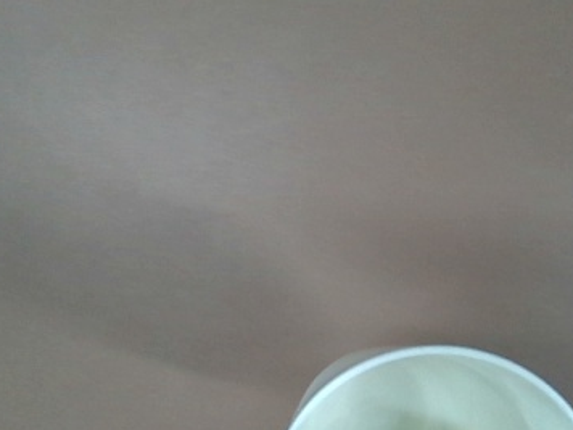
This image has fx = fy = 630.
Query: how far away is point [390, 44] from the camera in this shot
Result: 11.7in
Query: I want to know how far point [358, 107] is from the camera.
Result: 11.8in
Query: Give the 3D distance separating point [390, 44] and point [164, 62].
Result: 4.2in
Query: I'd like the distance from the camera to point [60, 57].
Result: 12.4in
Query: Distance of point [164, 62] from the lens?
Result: 12.2in
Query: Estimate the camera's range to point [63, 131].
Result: 12.4in
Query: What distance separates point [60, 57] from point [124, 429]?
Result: 7.4in
